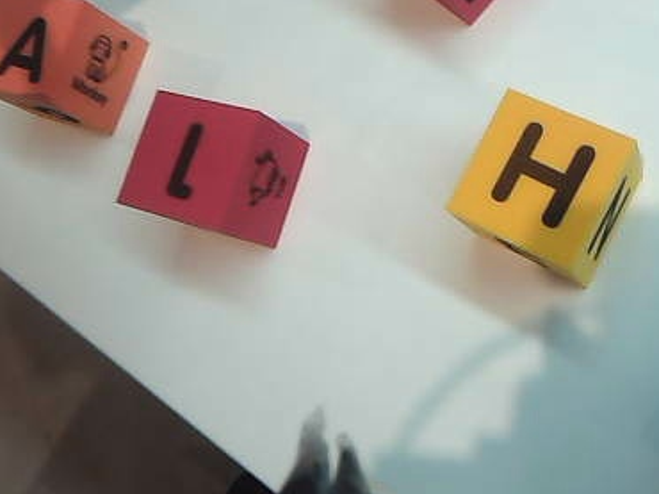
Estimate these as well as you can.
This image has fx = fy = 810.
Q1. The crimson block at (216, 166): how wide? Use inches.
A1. 3 inches

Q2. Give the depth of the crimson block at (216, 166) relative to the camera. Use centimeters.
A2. 32 centimeters

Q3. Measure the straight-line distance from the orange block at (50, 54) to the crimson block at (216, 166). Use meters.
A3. 0.11 meters

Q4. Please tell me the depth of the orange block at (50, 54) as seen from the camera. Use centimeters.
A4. 36 centimeters

